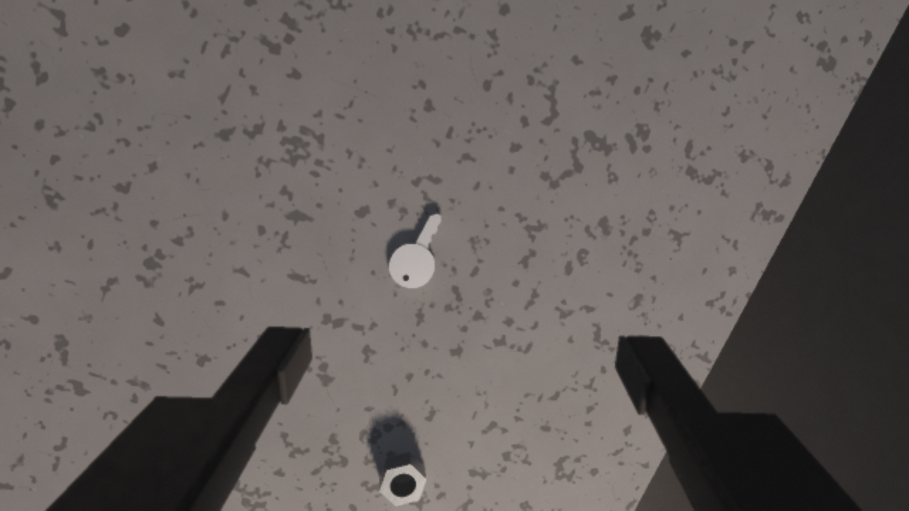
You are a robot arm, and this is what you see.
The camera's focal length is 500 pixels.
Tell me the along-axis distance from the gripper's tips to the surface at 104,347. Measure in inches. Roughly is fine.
Approximately 4 in.
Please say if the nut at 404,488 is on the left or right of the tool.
Pretty sure it's left.
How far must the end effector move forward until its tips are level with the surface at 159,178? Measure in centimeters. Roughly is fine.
About 13 cm, forward only.
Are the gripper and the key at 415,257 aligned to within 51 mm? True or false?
True
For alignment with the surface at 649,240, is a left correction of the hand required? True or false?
False
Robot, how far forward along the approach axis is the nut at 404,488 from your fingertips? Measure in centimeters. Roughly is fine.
That'd be 11 cm.
